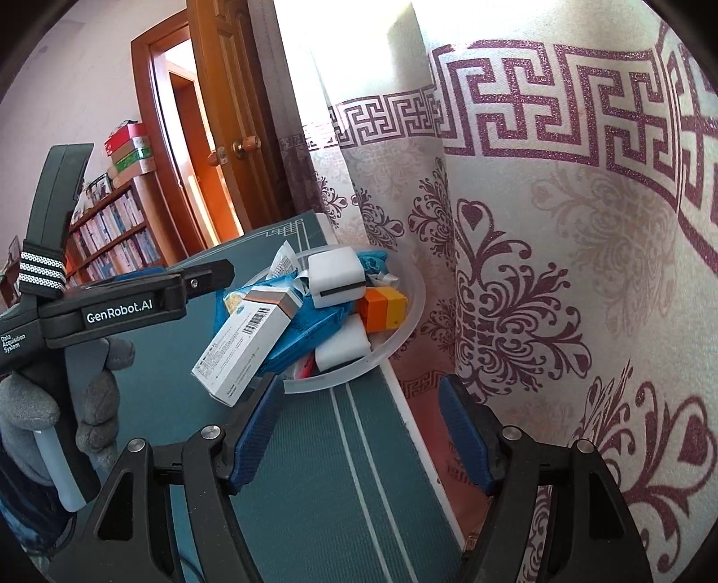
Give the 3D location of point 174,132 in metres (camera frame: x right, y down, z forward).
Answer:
(-1.130, -1.052, 1.159)

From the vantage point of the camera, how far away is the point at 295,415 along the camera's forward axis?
217 mm

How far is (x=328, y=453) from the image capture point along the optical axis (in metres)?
0.19

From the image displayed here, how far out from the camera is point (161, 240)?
124.3 centimetres

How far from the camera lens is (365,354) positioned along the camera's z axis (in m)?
0.22

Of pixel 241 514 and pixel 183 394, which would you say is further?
pixel 183 394

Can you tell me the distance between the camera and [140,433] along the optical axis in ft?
0.70

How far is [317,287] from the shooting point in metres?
0.23

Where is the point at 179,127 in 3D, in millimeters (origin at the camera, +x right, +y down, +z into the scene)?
(-1151, -1130, 1215)

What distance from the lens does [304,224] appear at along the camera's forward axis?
1.831 feet

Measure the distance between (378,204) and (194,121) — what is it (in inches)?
79.96

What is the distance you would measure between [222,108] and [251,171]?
0.825ft

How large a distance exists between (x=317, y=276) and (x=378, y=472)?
0.16 meters

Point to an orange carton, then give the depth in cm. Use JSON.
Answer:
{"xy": [386, 307], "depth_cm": 25.1}

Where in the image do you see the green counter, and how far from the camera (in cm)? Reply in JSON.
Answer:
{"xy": [314, 493], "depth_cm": 16.1}

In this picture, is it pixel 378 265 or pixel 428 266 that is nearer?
pixel 378 265

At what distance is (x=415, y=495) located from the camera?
0.487 feet

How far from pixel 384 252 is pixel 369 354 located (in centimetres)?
13.3

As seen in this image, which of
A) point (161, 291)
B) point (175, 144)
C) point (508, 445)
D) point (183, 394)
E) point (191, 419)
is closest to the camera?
point (508, 445)
